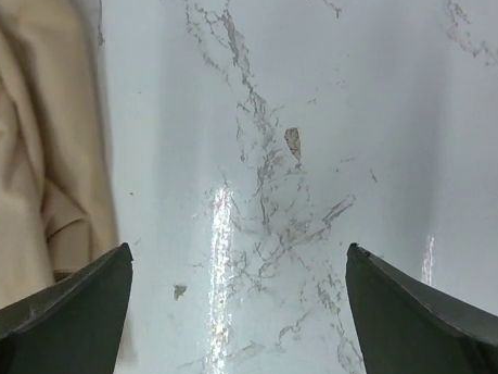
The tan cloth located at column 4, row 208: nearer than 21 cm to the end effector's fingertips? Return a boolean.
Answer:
true
